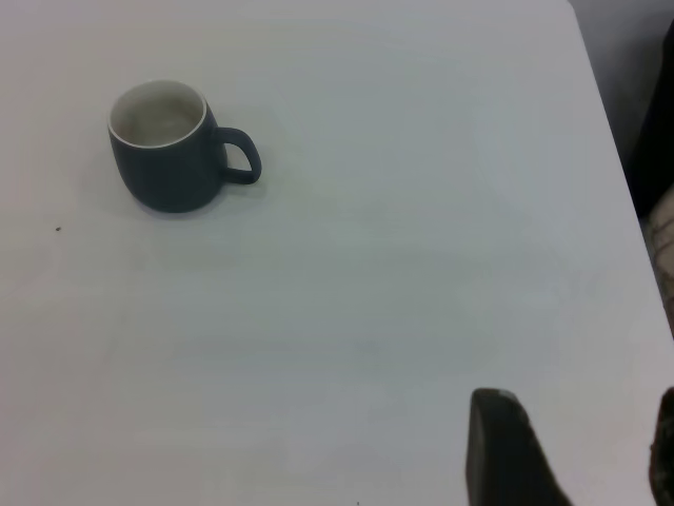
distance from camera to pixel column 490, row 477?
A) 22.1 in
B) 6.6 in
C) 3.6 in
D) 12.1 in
C
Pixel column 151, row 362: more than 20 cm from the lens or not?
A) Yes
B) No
A
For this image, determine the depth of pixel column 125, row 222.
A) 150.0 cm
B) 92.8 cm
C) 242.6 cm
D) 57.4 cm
D
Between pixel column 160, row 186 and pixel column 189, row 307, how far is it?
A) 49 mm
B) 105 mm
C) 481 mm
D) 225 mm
B
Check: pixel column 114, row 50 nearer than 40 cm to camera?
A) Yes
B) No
B
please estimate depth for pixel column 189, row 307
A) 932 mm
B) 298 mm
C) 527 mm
C
